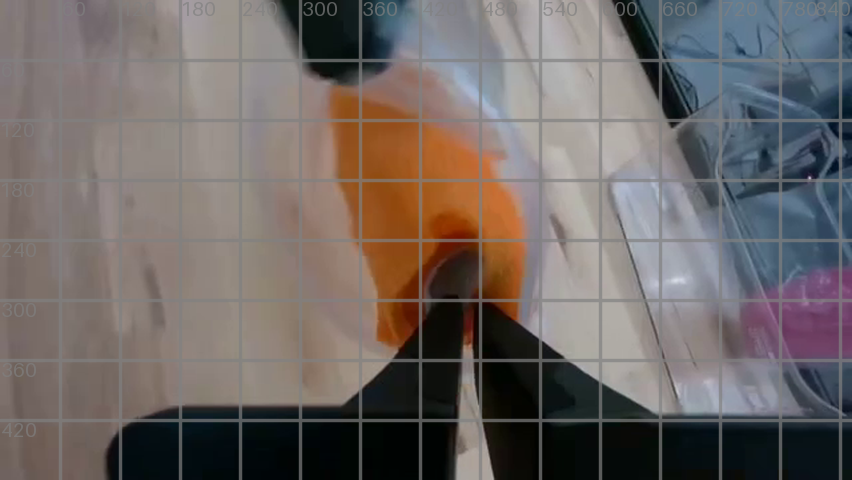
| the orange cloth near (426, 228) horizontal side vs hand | left |
